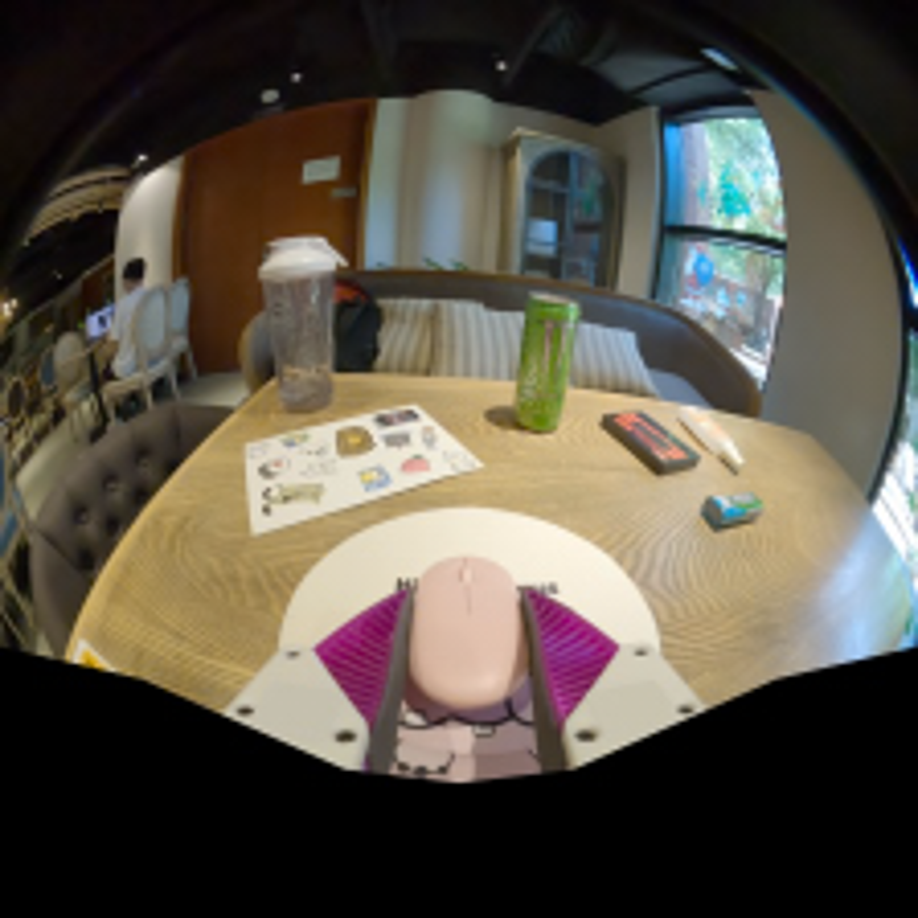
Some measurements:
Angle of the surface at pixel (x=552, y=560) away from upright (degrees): 89 degrees
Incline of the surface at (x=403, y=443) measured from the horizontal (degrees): 1 degree
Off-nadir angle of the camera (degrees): 57 degrees
